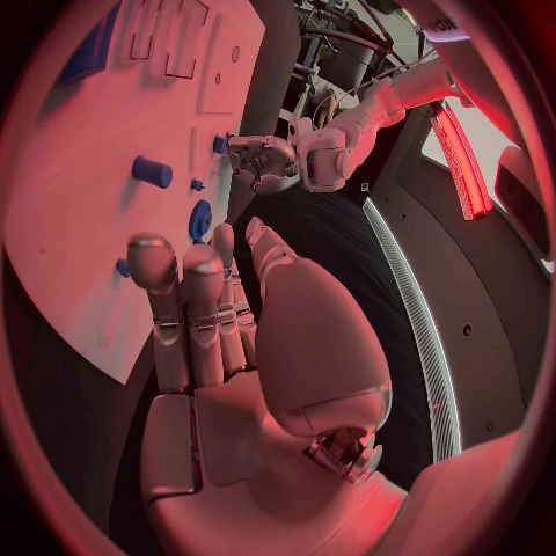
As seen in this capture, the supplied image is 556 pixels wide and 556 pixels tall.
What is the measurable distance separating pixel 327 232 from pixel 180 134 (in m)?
1.536

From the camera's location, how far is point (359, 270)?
4.467 feet

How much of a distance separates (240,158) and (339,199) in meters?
2.623

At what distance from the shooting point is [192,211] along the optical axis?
23.7cm

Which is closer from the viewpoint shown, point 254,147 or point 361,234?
point 254,147

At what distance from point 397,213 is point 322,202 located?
136.4 cm

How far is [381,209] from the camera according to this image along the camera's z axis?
237.3 cm

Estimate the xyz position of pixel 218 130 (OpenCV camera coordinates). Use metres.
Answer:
(-0.091, -0.193, 0.202)

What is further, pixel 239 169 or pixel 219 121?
pixel 239 169

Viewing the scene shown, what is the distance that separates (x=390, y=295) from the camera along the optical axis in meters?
1.360

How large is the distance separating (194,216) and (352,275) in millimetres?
1315

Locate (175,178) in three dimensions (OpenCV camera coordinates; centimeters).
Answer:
(-12.8, -10.3, 16.4)

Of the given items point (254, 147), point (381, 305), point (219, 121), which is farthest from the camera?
point (381, 305)

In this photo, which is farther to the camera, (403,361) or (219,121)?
(403,361)

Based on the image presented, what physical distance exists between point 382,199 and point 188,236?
3.280 metres

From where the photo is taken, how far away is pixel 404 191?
189.5 centimetres

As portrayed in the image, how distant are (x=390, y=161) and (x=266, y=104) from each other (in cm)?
338.7

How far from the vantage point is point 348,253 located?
4.745 ft

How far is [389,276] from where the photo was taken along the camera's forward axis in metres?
1.618

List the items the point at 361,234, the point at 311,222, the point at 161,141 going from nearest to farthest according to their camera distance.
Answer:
the point at 161,141 → the point at 311,222 → the point at 361,234

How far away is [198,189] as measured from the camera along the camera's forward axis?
8.31 inches

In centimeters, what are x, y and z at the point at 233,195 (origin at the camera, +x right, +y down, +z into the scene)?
(-12.1, -19.7, 43.3)

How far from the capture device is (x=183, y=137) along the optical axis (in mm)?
144
